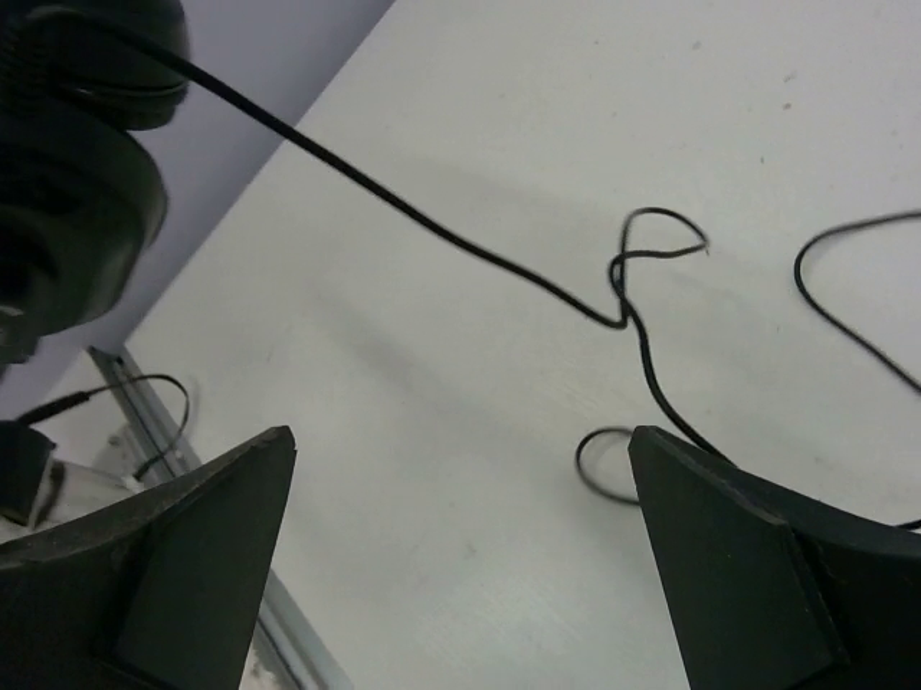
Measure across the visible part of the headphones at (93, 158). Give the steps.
True size ~ 7.0 cm
Edge pixels: (93, 28), (93, 318)
Size in the image = 318 - 28 = 290 px
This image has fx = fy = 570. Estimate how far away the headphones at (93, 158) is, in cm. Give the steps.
Depth = focal length * true size / size in the image = 570 * 7.0 / 290 = 13.8 cm
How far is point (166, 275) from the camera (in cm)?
74.1
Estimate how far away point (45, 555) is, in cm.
7.1
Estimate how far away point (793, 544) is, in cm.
7.6
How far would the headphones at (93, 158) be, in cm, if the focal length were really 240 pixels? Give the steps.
Depth = focal length * true size / size in the image = 240 * 7.0 / 290 = 5.8 cm
